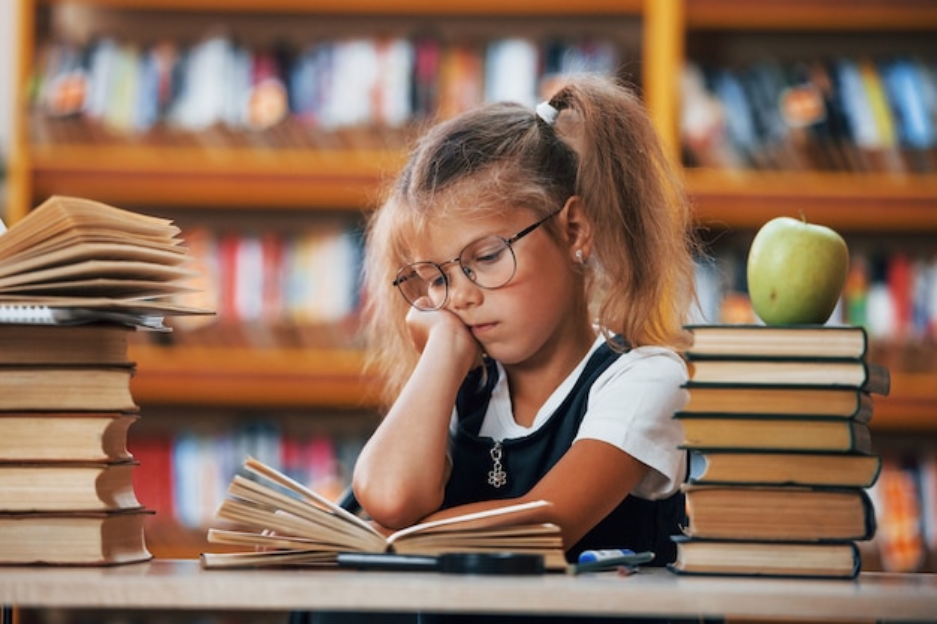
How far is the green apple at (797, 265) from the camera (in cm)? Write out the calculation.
Endpoints: (789, 217), (789, 325)
Physical size ≈ 8.9 cm
Apparent size = 325 - 217 = 108 px
Focal length ≈ 2600 px
Distance = focal length * physical size / apparent size = 2600 * 8.9 / 108 = 214.3 cm
